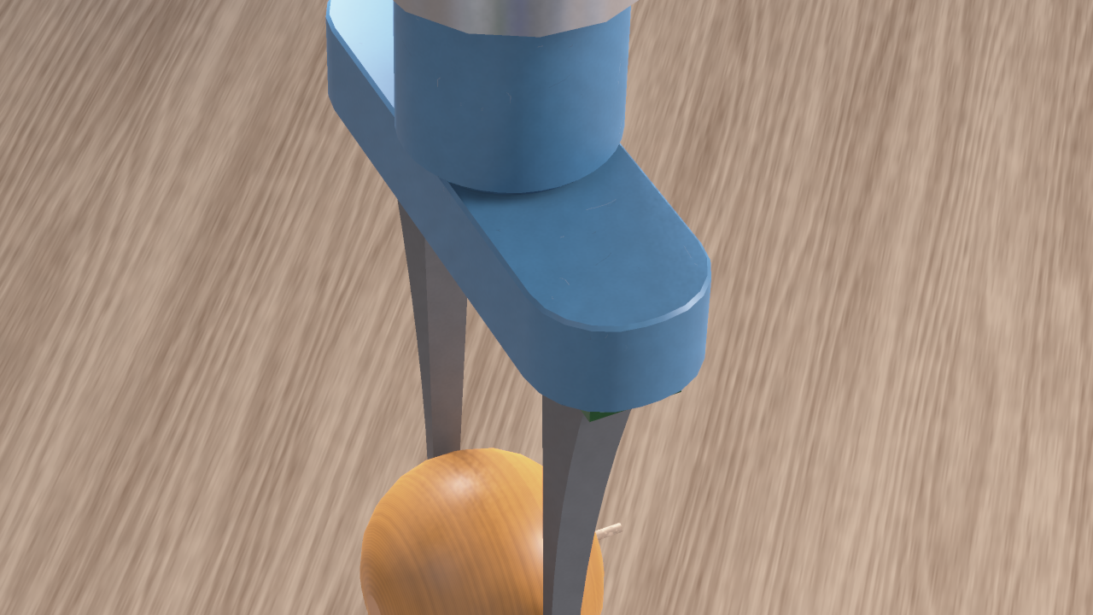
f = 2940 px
From where this photo was taken, how far away is the point at (879, 447)? Use m.
1.99 metres.
From where this photo was taken, how far away is the point at (366, 99)? Use m.
0.68 metres.
From where this photo was taken, how far away is the point at (702, 166)? Use m.
2.22 metres.
From where this photo was taken, how far away is the point at (698, 321)? Use m.
0.63 metres.
From where this photo was taken, how far away is the point at (897, 557)? Use m.
1.91 metres.
